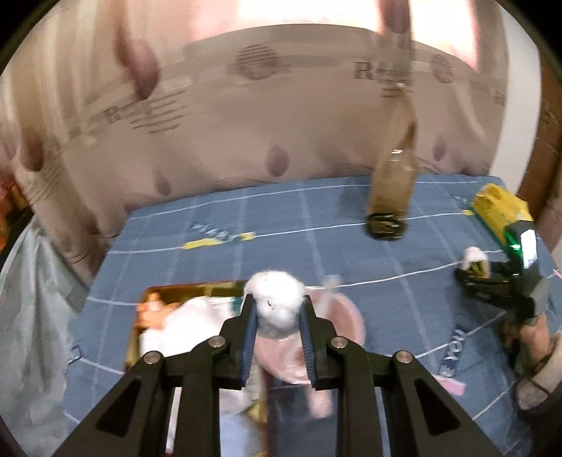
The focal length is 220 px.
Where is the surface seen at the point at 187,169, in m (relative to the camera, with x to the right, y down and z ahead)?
(-0.206, -0.165, 0.443)

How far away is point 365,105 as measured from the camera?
1.165 ft

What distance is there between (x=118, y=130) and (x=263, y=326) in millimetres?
524

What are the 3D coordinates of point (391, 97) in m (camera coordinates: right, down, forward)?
(0.238, -0.303, 0.328)

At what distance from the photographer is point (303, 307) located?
0.344 feet

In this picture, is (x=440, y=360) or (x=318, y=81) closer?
(x=440, y=360)

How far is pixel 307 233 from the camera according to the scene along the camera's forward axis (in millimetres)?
371

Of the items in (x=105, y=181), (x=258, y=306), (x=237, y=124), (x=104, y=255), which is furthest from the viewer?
(x=104, y=255)

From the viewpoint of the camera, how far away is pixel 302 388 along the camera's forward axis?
0.658 feet

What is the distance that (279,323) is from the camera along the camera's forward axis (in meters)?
0.105

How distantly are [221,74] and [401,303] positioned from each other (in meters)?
0.483

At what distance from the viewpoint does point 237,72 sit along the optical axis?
11.91 inches

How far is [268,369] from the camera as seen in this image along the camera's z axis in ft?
0.521

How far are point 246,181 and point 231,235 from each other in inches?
6.39

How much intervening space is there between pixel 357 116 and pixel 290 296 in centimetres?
43.1

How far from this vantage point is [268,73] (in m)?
0.311

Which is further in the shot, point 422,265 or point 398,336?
point 422,265

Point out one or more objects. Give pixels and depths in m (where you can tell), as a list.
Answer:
- gold-rimmed box (183, 291): 0.268 m
- white cotton ball (275, 299): 0.107 m
- pink bowl (337, 323)
